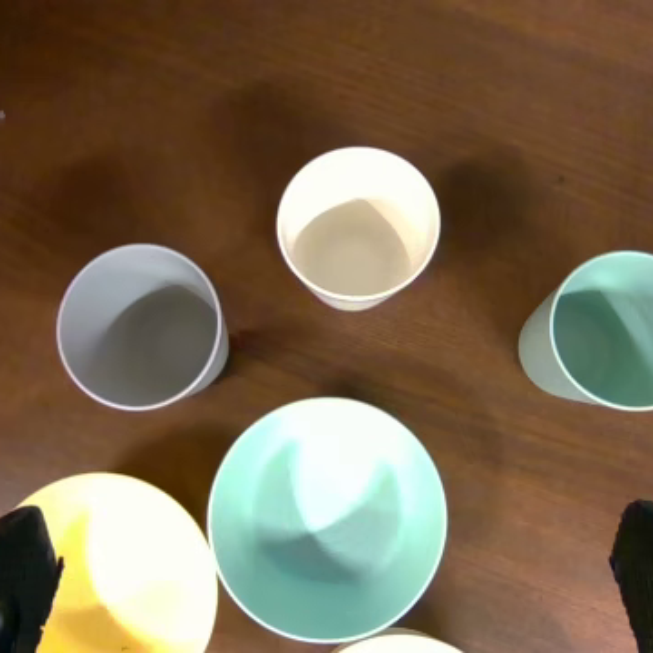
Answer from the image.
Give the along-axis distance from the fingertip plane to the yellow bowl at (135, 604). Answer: 15.7 centimeters
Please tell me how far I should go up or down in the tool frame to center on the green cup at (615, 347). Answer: 9.1 centimeters down
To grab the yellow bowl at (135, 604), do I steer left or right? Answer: left
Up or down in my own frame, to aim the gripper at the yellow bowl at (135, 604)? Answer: down
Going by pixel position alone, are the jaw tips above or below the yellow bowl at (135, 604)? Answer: above
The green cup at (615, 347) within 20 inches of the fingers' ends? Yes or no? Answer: yes
